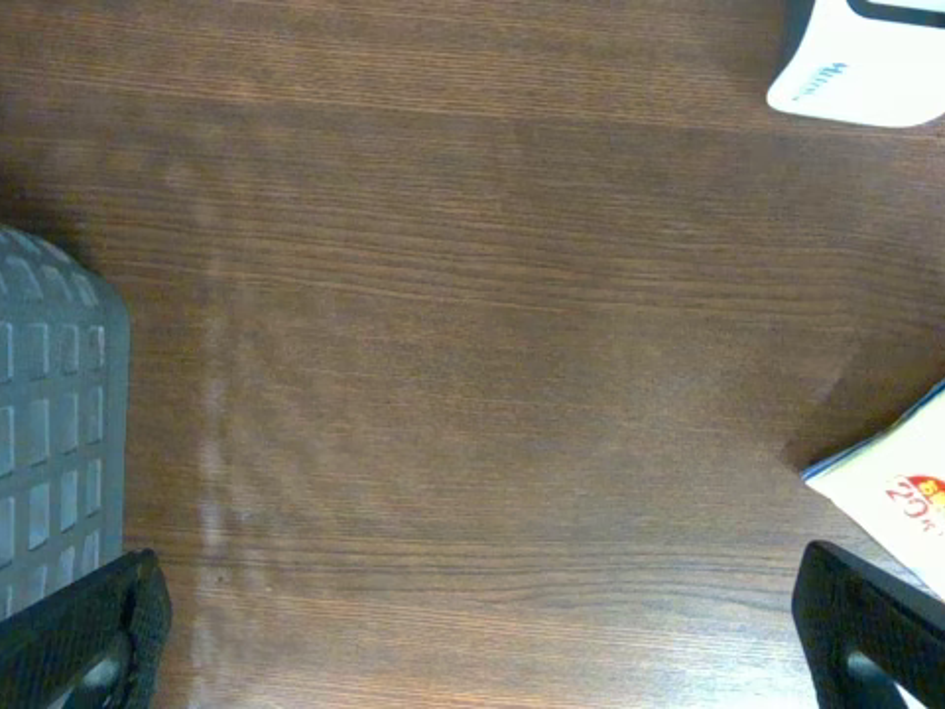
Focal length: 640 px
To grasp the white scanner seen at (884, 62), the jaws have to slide right.
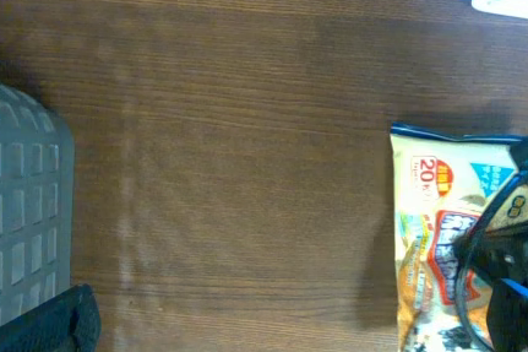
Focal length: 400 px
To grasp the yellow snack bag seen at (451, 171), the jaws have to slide right.
